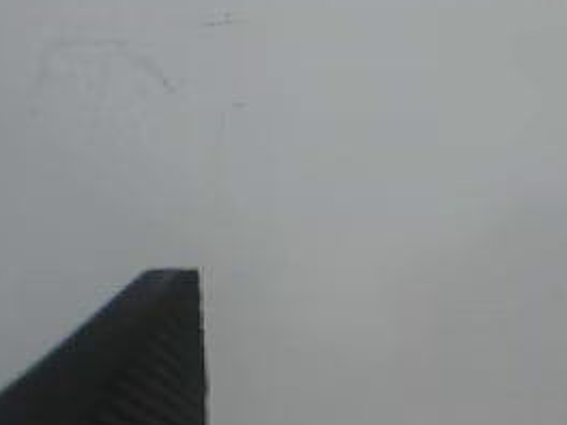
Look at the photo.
<question>Distance from the point at (419,378) to the point at (44,95), in inches?</question>
<answer>7.8</answer>
<question>Depth reading at the point at (419,378), in inches?</question>
<answer>15.2</answer>
<question>From the point at (95,355), how far is the point at (241,243), in inches?</question>
<answer>12.6</answer>
<question>Give me the depth of the point at (475,256). (in inches)</question>
<answer>16.0</answer>
<question>Tell me how far it is between the point at (84,172) and the point at (452,413). (in inches)</question>
<answer>6.8</answer>
<question>The point at (95,355) — depth, in inches?</question>
<answer>4.0</answer>
<question>Of the point at (452,413) and the point at (44,95), which has the smaller depth?</question>
<answer>point at (452,413)</answer>
<question>What is the distance between the camera and the point at (84,172), in inches?</question>
<answer>17.7</answer>
